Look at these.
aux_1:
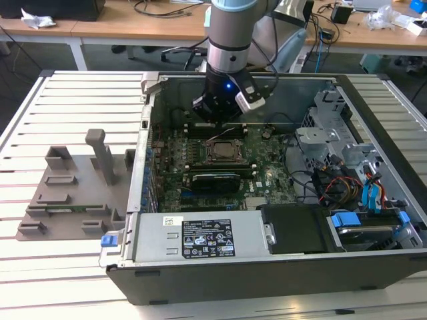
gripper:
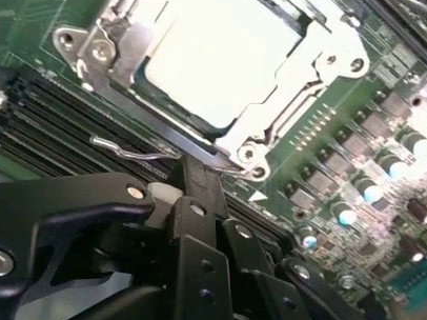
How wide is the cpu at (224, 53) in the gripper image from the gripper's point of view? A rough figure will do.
Something like 44 mm.
